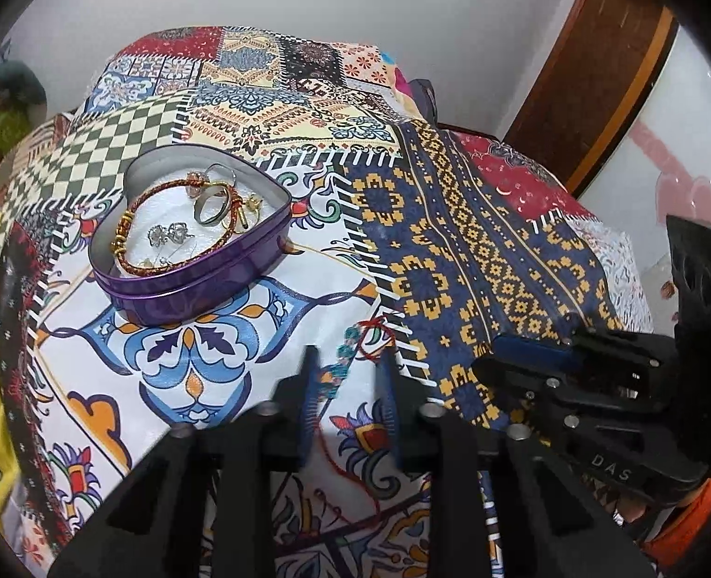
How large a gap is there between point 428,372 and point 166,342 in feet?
0.40

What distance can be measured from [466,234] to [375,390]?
148 millimetres

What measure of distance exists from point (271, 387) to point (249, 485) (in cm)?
5.9

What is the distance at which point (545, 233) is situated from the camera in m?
0.19

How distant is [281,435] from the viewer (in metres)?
0.07

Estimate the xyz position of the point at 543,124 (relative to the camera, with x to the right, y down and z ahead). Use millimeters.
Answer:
(1269, -1096, 1364)

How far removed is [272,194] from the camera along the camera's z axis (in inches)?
5.29

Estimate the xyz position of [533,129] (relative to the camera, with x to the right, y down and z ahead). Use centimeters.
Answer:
(123.8, -109.0, 145.7)

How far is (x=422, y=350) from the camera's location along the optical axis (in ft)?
0.46

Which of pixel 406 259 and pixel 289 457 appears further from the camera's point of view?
pixel 406 259

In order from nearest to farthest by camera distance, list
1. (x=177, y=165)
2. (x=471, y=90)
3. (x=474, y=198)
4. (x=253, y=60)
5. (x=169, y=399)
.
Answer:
1. (x=169, y=399)
2. (x=177, y=165)
3. (x=474, y=198)
4. (x=253, y=60)
5. (x=471, y=90)

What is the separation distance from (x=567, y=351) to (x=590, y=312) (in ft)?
0.18

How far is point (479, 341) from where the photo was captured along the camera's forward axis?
15.7 centimetres

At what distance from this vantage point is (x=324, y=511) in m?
0.08

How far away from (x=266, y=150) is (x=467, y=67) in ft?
6.01

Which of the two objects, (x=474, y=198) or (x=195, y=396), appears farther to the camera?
(x=474, y=198)

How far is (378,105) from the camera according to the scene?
51.3cm

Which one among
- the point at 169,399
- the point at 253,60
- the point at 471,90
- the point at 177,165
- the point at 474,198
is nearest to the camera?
the point at 169,399

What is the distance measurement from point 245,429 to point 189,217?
102 mm

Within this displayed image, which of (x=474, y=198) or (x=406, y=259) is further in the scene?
(x=474, y=198)

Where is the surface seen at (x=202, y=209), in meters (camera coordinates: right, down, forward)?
(-0.075, -0.039, 0.122)

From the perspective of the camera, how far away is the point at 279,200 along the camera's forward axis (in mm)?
133

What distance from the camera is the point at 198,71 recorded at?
366 millimetres
